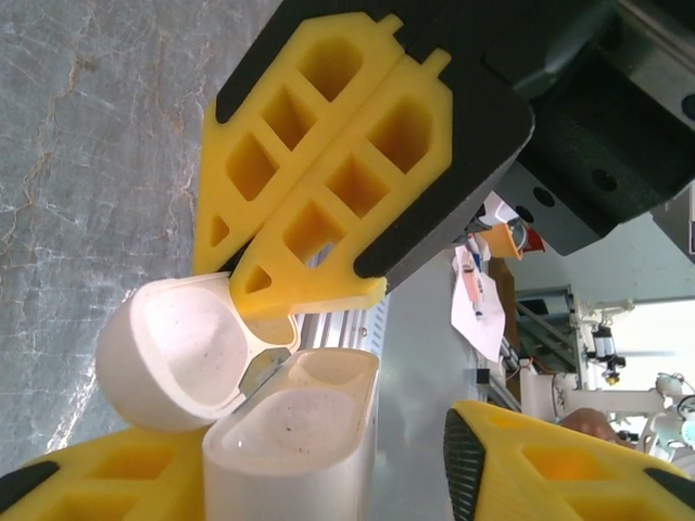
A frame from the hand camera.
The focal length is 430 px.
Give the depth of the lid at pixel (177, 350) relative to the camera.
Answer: 6.4 centimeters.
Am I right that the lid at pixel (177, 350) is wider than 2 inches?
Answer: Nope.
